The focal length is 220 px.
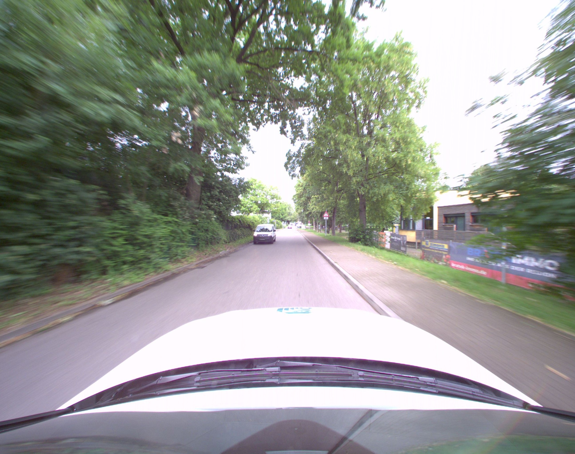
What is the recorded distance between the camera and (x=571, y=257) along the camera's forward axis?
4.09 meters

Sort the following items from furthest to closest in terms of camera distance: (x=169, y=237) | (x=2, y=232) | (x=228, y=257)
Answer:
(x=228, y=257) → (x=169, y=237) → (x=2, y=232)

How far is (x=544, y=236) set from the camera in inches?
172

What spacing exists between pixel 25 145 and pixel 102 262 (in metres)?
3.36

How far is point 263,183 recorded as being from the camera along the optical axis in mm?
54965

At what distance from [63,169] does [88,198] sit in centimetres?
67

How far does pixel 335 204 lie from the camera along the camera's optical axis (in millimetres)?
25323

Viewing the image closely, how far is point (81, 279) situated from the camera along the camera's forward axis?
4.93 metres

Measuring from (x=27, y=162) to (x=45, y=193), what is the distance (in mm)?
542

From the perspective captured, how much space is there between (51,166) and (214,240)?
29.9 ft

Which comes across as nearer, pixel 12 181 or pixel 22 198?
pixel 12 181

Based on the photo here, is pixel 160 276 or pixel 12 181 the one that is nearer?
pixel 12 181

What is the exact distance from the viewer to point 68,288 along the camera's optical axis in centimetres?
457

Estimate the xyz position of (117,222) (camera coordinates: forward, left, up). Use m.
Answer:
(5.61, 4.55, 0.09)

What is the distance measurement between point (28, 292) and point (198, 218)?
8.13 metres

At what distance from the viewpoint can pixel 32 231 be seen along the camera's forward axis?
152 inches

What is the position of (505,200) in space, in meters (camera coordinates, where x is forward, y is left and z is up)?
(4.06, -4.04, 0.48)

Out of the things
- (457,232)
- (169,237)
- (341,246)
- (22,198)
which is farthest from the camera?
(457,232)

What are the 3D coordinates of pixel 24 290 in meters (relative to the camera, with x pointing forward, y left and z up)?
(3.91, 4.85, -1.16)

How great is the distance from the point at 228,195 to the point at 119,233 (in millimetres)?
7816

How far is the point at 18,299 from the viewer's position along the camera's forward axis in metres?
3.80

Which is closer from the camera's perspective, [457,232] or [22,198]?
[22,198]

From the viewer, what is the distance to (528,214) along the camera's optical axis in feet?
12.6
